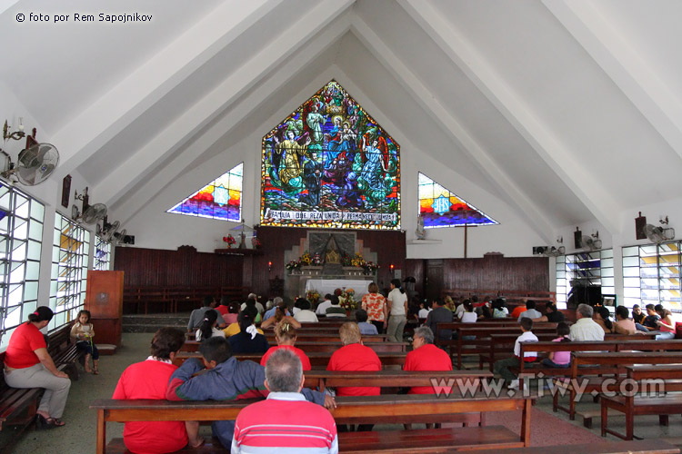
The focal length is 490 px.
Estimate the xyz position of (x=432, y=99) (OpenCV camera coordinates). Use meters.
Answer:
(2.53, -3.54, 13.52)

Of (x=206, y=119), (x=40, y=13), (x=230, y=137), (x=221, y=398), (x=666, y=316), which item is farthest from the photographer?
(x=230, y=137)

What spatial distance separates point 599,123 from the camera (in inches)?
370

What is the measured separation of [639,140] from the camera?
29.7 ft

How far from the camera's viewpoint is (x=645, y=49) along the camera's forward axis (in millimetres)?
7480

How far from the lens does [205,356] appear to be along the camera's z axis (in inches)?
120

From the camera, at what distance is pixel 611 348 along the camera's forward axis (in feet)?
18.1

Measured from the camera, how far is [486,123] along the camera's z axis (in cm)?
1237

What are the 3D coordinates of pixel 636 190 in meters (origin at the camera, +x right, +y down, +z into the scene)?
(6.26, -0.78, 10.34)

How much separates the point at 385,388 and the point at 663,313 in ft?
17.9

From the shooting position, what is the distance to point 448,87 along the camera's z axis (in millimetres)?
12531

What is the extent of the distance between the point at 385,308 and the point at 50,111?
18.8 feet

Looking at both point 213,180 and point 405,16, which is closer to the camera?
point 405,16

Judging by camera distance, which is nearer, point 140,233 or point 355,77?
point 140,233

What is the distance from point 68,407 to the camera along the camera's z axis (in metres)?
5.14

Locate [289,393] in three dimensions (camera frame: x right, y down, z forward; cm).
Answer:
(-22, 71, 207)

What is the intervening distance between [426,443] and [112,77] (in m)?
6.06

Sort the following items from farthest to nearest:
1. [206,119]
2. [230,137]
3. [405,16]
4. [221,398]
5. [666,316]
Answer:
[230,137], [405,16], [206,119], [666,316], [221,398]

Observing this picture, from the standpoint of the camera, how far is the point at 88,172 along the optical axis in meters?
8.52

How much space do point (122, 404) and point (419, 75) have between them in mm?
12349

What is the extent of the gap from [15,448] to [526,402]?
3991 mm

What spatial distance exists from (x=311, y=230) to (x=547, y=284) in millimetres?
7980

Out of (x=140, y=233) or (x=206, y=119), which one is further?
(x=140, y=233)
